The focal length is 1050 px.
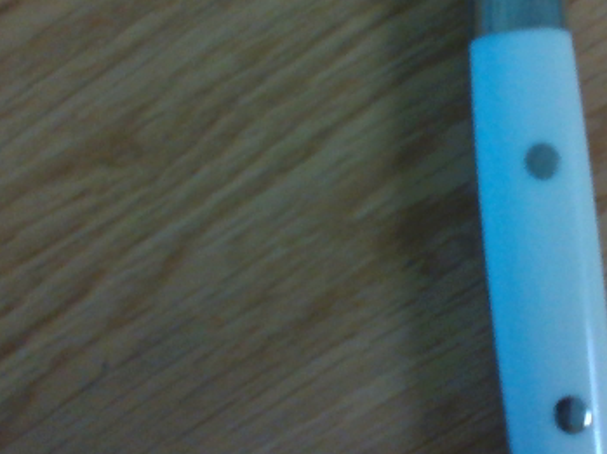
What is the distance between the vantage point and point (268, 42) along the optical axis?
15.7 cm

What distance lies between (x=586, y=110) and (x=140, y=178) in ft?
0.22

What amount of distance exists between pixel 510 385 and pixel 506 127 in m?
0.04

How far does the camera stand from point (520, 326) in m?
0.14

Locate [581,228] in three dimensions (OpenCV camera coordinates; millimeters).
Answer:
(38, 0, 143)

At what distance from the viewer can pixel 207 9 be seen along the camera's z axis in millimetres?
157

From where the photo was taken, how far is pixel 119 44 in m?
0.16

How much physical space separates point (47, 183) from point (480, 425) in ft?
0.24

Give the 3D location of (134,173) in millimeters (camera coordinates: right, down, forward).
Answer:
(-25, -8, 157)

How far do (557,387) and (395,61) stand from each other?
0.173ft

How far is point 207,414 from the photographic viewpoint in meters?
0.16

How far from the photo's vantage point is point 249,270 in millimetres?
158

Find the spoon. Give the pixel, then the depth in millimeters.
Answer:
[550,289], 143 millimeters

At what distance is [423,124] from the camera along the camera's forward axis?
158 millimetres

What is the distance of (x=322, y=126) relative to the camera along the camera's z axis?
0.517 ft
